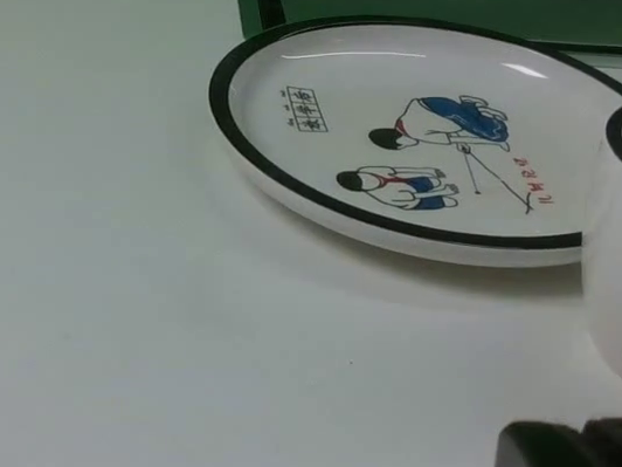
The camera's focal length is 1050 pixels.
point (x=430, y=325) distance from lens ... 35.9 cm
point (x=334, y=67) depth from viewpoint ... 48.7 cm
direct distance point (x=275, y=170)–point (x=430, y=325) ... 7.8 cm
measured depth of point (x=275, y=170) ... 38.1 cm
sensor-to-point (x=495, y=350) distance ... 35.3 cm
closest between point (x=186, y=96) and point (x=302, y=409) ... point (x=302, y=409)
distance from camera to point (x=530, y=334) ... 36.3 cm
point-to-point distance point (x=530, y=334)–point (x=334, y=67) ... 17.6 cm
